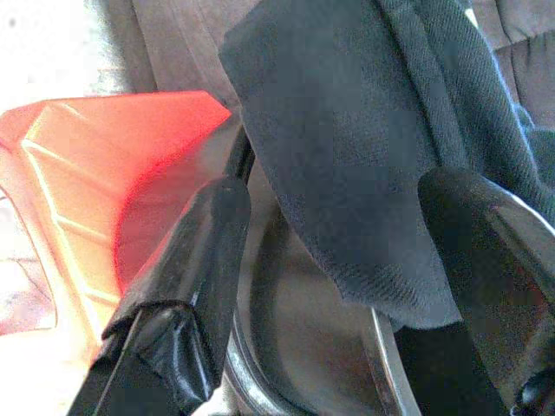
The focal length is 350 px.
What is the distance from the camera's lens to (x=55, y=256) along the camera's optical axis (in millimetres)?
295

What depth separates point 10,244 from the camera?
2.059 feet

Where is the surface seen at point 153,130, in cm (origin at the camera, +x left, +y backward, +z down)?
(13.4, -37.9, -7.7)

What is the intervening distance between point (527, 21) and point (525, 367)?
104.4 cm

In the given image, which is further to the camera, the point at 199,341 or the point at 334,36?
the point at 334,36

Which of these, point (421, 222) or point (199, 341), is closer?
point (199, 341)

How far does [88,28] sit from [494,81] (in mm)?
979

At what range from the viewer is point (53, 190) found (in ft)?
0.96

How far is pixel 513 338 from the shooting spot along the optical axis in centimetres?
6.4

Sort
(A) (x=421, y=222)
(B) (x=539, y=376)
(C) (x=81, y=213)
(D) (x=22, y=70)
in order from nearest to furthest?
(B) (x=539, y=376) < (A) (x=421, y=222) < (C) (x=81, y=213) < (D) (x=22, y=70)

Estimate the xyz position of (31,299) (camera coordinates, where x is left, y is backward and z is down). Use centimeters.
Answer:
(44.7, -63.4, 18.0)

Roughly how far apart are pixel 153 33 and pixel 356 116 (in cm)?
63.7

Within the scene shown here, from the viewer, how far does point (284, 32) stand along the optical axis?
0.433 ft

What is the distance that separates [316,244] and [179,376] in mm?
65

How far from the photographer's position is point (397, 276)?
10.9 cm

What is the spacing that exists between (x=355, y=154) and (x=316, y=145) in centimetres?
1.4

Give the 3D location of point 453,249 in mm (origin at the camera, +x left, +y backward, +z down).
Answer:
(-43, -85, 12)

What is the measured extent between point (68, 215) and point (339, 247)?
0.888 ft

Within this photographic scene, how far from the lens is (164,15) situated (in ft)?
1.98

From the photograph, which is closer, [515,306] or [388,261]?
[515,306]

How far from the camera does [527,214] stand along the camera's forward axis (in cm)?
7.0

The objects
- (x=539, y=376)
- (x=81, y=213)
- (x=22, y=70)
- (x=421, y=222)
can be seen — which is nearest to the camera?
(x=539, y=376)

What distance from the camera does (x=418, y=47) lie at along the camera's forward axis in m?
0.12
